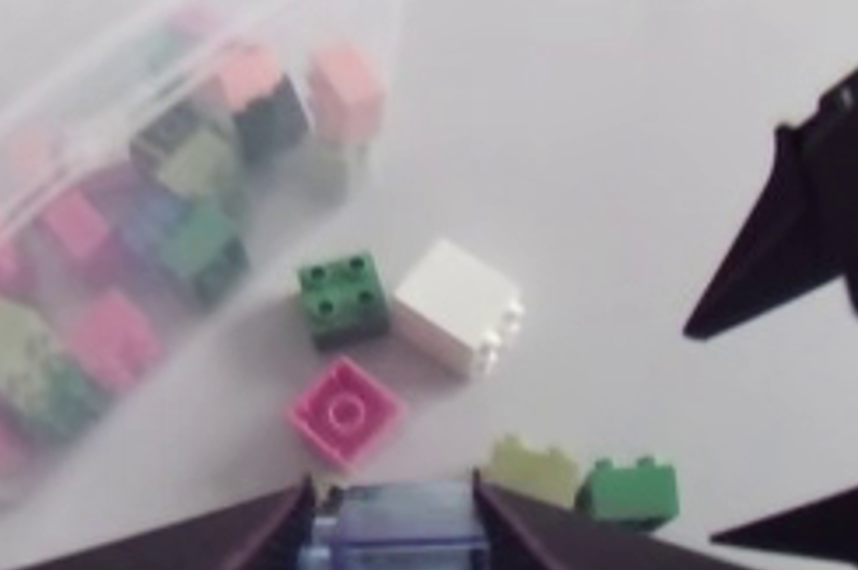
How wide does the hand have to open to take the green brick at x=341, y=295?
approximately 3.3 cm
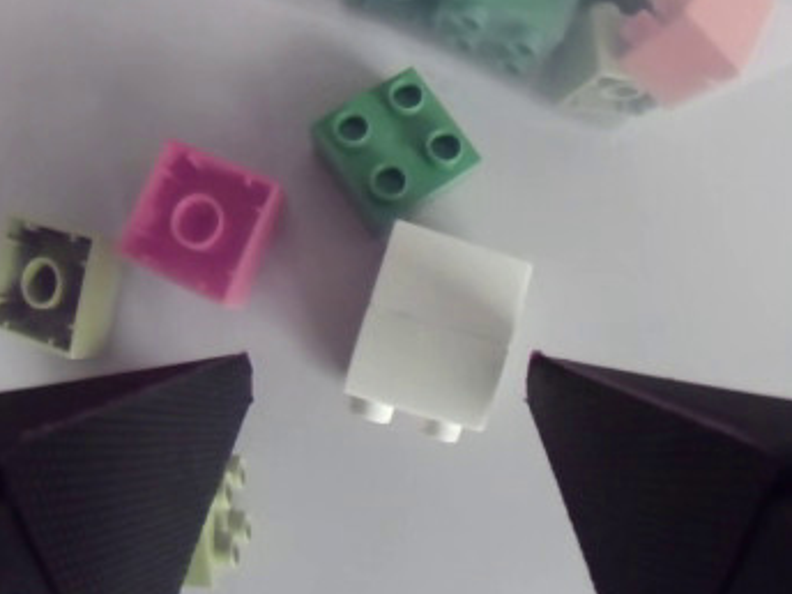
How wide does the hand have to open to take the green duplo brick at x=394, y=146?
approximately 3.2 cm
